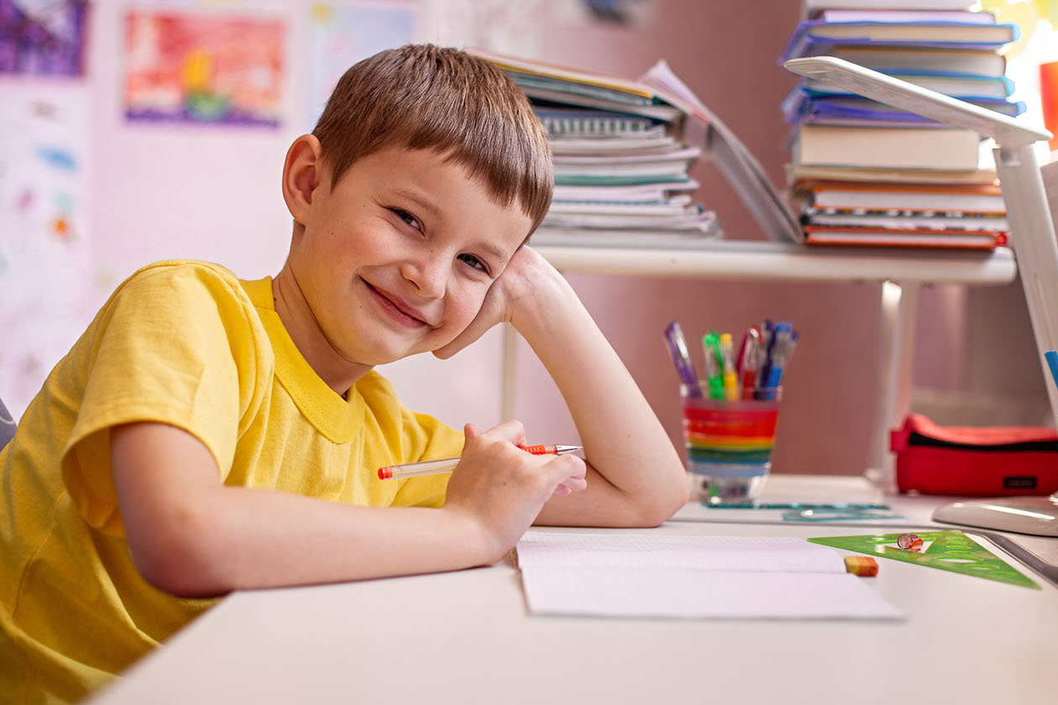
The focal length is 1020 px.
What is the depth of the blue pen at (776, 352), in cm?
108.5
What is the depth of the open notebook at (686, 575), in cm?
62.7
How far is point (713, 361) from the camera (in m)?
1.091
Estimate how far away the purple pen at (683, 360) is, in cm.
110.1
